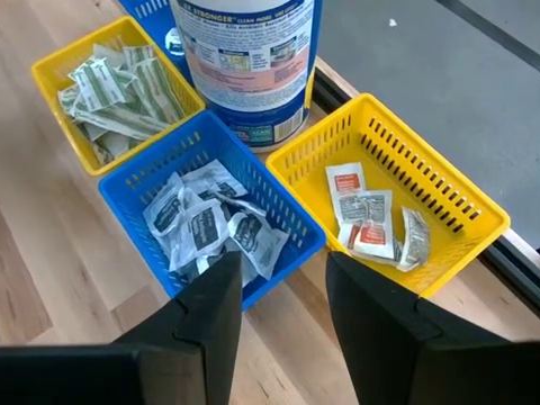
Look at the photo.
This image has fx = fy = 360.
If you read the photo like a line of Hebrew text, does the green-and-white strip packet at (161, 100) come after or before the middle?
after

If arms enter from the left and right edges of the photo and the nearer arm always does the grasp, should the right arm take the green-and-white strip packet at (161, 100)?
no

